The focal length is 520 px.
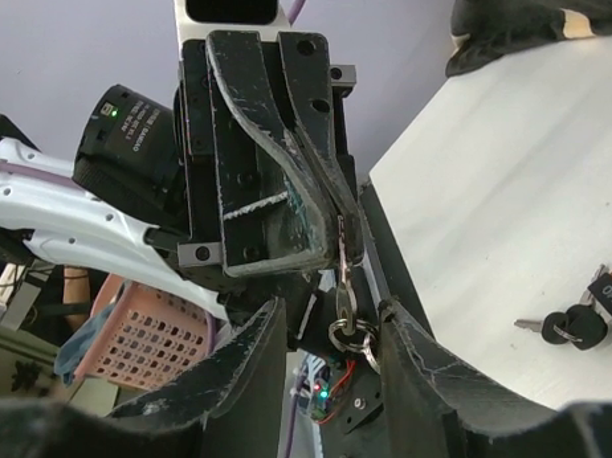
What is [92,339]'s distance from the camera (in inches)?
34.29

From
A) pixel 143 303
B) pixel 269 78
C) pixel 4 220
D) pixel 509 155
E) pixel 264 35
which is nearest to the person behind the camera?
pixel 269 78

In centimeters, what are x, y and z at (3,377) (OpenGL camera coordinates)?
(-282.0, -139.5, -491.9)

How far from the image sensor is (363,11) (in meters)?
0.66

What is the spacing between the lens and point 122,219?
0.40 meters

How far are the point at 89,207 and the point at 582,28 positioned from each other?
17.75 inches

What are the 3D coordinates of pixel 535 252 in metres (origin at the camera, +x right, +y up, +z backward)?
(0.181, -0.018, -0.395)

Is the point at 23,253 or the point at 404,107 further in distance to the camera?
the point at 404,107

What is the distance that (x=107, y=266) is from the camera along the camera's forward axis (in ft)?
1.56

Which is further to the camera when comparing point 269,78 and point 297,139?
point 269,78

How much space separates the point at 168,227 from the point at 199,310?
23.00 inches

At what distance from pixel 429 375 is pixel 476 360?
0.33 metres

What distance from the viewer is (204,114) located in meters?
0.22

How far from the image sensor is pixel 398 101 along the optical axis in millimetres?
731

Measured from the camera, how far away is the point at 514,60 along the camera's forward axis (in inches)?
21.96

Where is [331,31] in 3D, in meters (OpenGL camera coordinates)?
(0.034, 0.254, -0.674)

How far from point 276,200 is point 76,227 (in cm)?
29.3

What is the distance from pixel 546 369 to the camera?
13.18 inches

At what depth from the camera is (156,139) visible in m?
0.28

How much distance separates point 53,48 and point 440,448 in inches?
28.79

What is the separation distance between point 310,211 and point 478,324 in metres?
0.30

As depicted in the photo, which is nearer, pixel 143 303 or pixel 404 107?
pixel 404 107

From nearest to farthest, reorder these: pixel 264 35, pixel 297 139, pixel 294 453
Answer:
pixel 297 139, pixel 264 35, pixel 294 453
